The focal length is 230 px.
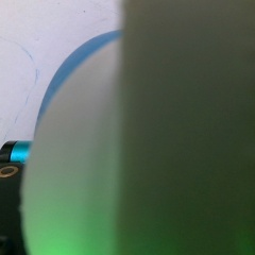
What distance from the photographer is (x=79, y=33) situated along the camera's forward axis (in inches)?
8.67

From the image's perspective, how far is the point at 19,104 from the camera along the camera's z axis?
0.208 m

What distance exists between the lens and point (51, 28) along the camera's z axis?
219mm

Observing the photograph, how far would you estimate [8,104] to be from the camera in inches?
8.18

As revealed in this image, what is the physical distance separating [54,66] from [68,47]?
2.3 cm

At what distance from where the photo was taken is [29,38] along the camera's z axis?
21.7cm

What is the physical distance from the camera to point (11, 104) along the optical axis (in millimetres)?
208

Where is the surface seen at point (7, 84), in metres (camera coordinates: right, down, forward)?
(-0.113, -0.041, 0.210)

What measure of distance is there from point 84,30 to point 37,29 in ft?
0.149

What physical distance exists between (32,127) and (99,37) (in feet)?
0.348

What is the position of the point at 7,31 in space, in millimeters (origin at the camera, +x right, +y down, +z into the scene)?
(-116, -94, 217)

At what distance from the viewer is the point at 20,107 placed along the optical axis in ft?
0.683

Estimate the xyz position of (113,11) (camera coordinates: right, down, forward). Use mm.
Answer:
(-14, -114, 225)

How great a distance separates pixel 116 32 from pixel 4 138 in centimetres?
14.4

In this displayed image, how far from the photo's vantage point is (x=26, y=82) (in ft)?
0.694

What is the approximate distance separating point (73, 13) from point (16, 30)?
0.058 m

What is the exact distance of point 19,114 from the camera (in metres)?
0.207
